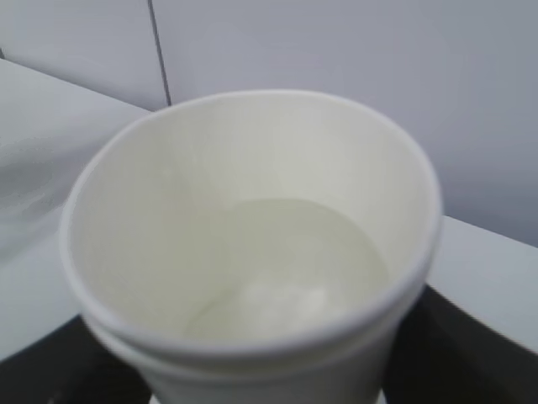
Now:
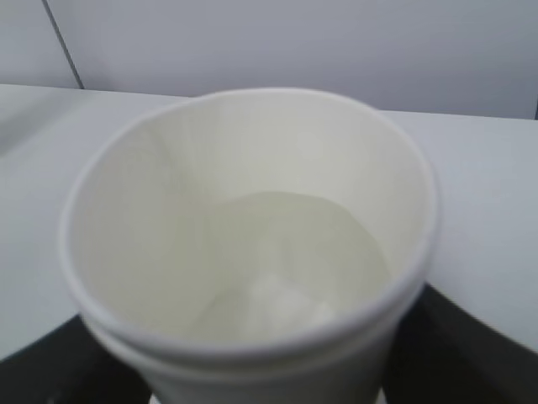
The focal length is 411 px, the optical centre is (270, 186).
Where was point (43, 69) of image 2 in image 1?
[139, 92]
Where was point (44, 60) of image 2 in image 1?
[143, 86]
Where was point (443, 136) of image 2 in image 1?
[492, 262]
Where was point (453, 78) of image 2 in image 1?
[510, 200]
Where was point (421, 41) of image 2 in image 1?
[488, 164]
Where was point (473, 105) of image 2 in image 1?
[523, 226]
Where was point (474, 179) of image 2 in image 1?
[513, 317]
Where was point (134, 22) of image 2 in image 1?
[232, 80]
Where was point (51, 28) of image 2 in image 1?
[157, 64]
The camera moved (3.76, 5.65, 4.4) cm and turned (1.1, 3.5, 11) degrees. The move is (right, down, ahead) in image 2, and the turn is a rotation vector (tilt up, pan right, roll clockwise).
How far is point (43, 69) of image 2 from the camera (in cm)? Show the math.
In image 1: (139, 92)
Lens distortion: small
With the camera's turn undone = (139, 92) rotated by (-1.1, -3.5, -11) degrees = (96, 128)
Shift in y = 128 - 69 = 59 px
Pixels from centre = 128 - 186 = -58 px
Depth = (focal length · move down - pixels from centre · move ahead) / shift = (411 · 5.65 - (-58) · 4.4) / 59 = (2322.15 - (-255.2)) / 59 = 2577.35 / 59 = 43.7 cm
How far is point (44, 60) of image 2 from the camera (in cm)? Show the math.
In image 1: (143, 86)
Lens distortion: small
With the camera's turn undone = (143, 86) rotated by (-1.1, -3.5, -11) degrees = (99, 121)
Shift in y = 121 - 60 = 61 px
Pixels from centre = 121 - 186 = -65 px
Depth = (focal length · move down - pixels from centre · move ahead) / shift = (411 · 5.65 - (-65) · 4.4) / 61 = (2322.15 - (-286)) / 61 = 2608.15 / 61 = 42.8 cm
